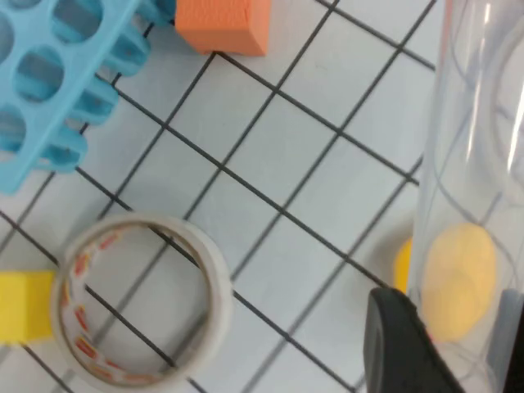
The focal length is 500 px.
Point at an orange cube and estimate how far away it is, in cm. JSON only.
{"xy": [214, 24], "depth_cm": 24.7}
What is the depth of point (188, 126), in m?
0.285
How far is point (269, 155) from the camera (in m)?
0.271
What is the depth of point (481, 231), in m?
0.129
